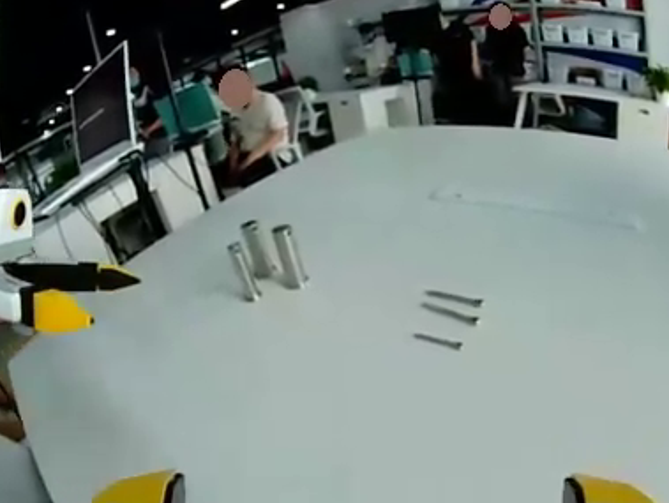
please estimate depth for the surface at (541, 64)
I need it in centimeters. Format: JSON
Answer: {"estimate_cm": 395.1}
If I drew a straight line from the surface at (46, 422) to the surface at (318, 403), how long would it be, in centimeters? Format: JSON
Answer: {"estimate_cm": 29.4}
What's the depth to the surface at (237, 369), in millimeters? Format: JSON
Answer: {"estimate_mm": 287}
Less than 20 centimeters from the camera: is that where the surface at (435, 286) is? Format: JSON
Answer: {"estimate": false}
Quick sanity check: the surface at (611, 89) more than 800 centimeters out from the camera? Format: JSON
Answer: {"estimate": false}
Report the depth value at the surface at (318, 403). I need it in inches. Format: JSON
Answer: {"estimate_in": 9.4}
